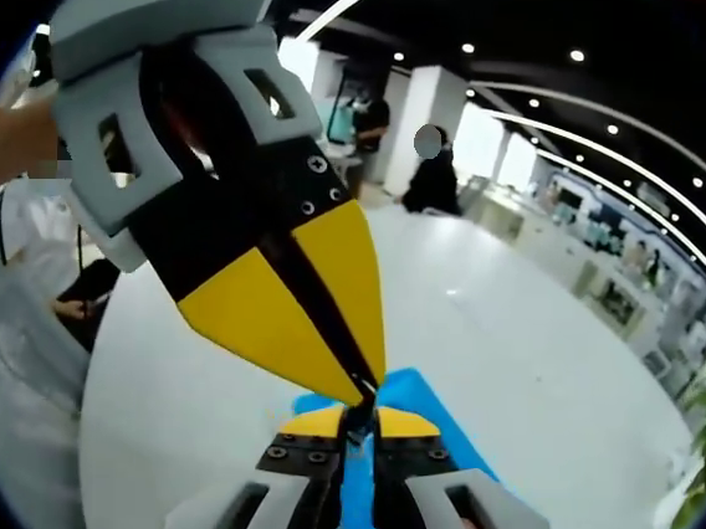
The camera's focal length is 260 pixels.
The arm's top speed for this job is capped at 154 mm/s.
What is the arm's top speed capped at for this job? The arm's top speed is capped at 154 mm/s.
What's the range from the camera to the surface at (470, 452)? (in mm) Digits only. 162
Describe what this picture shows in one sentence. Two grippers with yellow tips meet above a white table with a blue item on it, in a large room with people and counters in the background.
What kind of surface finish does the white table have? Smooth and plain
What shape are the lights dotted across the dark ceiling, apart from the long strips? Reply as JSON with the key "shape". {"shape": "round"}
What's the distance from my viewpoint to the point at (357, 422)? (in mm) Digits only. 88
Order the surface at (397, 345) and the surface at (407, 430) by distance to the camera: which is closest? surface at (407, 430)
